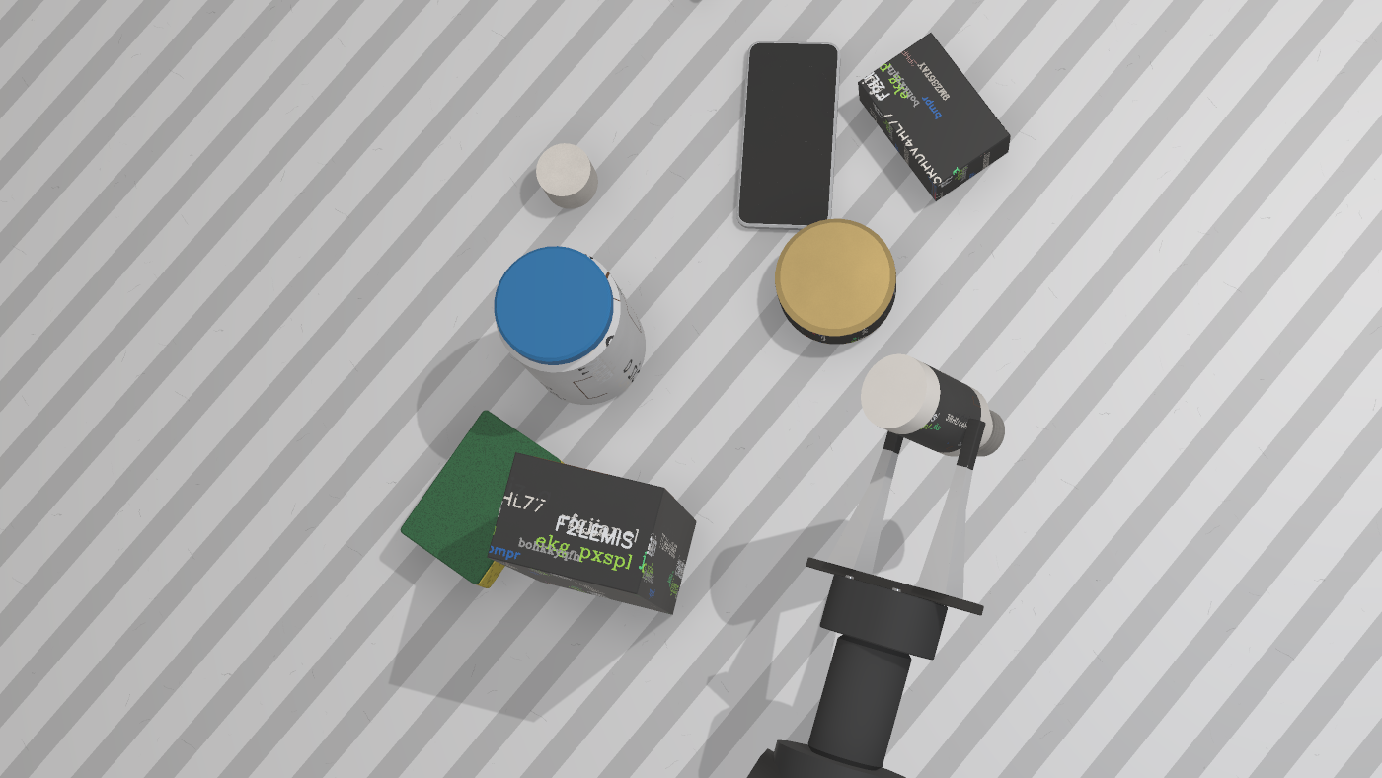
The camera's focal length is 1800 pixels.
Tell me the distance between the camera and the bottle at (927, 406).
Around 1028 millimeters

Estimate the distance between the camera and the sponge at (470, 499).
Around 1255 millimeters

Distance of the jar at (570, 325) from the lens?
Around 1169 millimeters

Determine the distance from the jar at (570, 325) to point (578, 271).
Around 37 millimeters

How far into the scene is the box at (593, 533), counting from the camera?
Around 1112 millimeters

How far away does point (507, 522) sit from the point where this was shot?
Around 1120 millimeters

